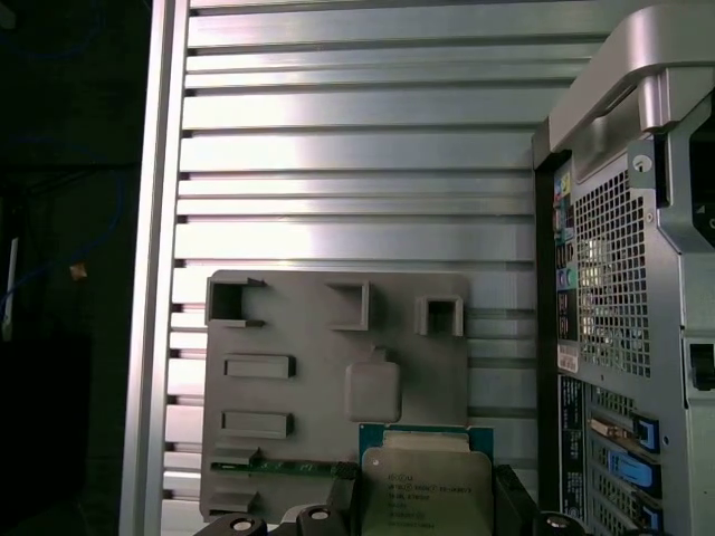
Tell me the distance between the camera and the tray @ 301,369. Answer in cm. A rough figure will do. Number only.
37
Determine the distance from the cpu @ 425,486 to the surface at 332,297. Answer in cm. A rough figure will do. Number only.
26
